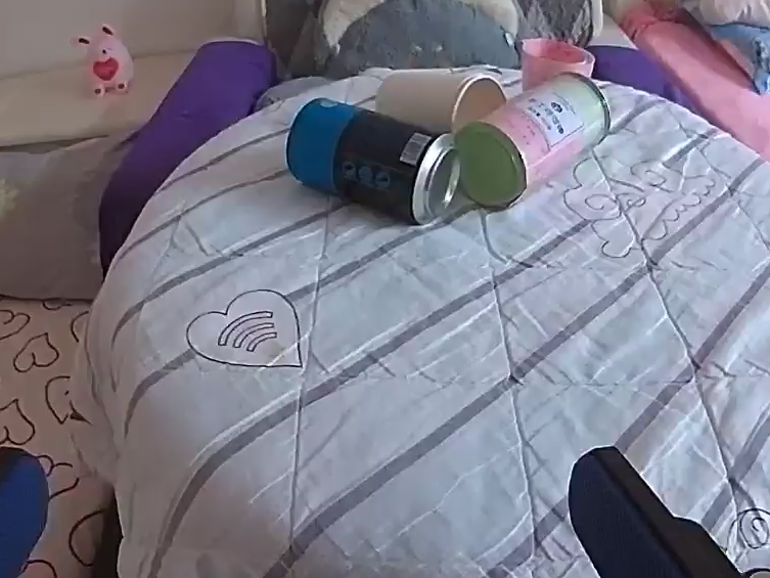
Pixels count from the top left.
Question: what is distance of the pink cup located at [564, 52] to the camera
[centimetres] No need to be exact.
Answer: 52

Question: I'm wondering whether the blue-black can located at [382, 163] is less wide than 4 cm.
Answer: No

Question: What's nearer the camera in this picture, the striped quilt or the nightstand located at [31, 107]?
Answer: striped quilt

